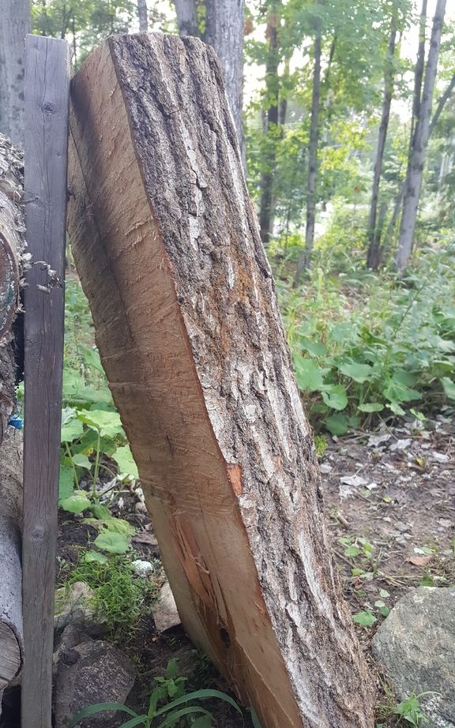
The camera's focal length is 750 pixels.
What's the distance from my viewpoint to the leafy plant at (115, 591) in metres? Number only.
1.87
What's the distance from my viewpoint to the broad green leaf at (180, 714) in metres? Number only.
1.54
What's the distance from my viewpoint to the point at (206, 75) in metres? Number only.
1.33
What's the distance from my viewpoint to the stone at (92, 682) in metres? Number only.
1.63
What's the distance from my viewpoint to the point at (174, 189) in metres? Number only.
1.29
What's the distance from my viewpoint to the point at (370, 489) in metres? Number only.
2.62
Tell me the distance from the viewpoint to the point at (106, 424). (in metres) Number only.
2.19
